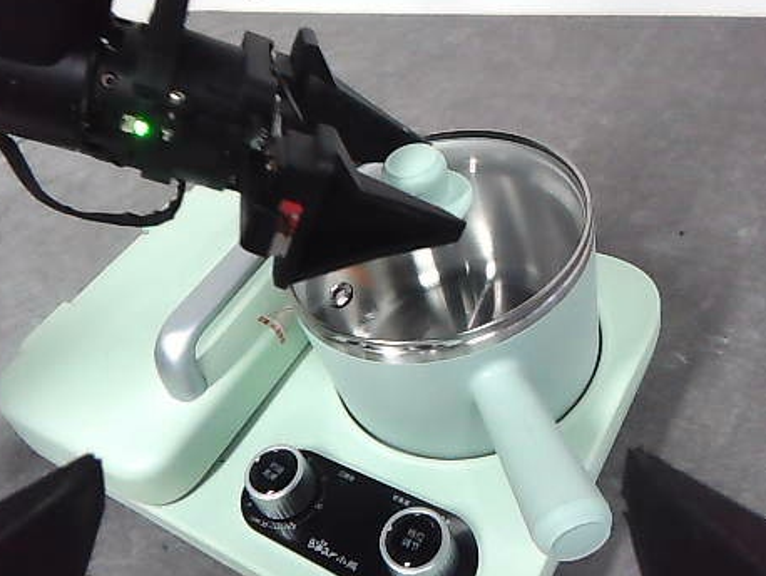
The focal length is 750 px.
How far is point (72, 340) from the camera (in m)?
0.481
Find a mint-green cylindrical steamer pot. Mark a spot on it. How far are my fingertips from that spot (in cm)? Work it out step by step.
Where the fingertips would meet: pixel (368, 477), depth ~ 12.3 cm
Mint-green cylindrical steamer pot: pixel (459, 347), depth ~ 32.9 cm
Ahead = object depth - fingertip depth = 32.9 - 12.3 = 20.6 cm
Right of the fingertips ~ 4.1 cm
Down from the fingertips ~ -0.7 cm
Total distance = sqrt(ahead**2 + right**2 + down**2) = sqrt(20.6**2 + 4.1**2 + (-0.7)**2) = 21.0 cm
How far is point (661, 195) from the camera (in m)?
0.554
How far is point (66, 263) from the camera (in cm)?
70.6
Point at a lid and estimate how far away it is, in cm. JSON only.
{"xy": [537, 213], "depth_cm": 39.6}
